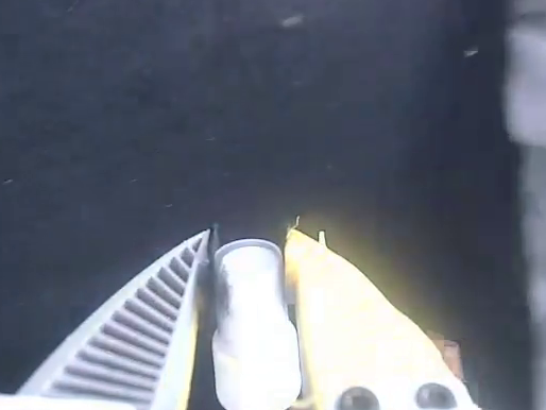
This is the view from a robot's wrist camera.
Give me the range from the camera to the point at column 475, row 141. About 34.5 centimeters
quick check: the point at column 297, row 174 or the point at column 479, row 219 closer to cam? The point at column 297, row 174
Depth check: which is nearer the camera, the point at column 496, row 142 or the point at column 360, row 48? The point at column 360, row 48
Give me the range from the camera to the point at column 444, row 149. About 32.6 centimeters
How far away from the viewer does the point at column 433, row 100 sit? About 31.6 centimeters
